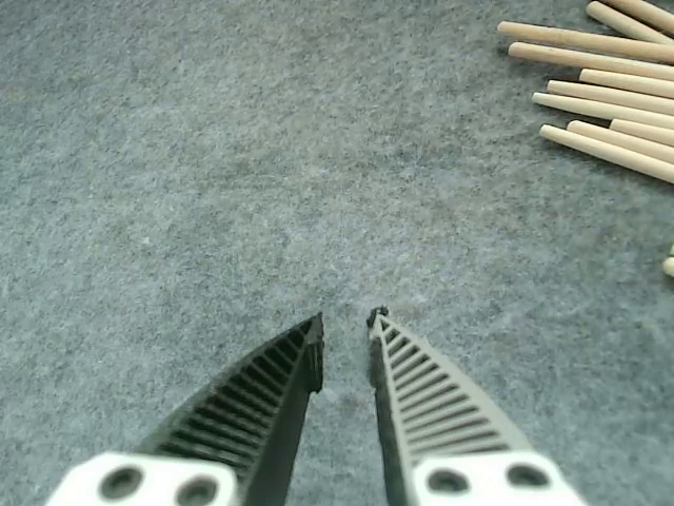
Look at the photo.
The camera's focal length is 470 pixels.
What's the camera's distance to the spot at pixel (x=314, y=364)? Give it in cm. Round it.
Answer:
Looks like 12 centimetres.
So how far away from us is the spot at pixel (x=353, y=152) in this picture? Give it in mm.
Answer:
206 millimetres from the camera.
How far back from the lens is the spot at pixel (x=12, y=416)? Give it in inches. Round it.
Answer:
Somewhere near 8 inches.
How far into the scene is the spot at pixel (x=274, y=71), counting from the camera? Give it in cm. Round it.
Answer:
Around 24 centimetres.
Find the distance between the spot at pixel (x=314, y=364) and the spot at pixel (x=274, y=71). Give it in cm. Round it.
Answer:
About 17 centimetres.
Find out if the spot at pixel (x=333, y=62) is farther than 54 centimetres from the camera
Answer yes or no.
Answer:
no
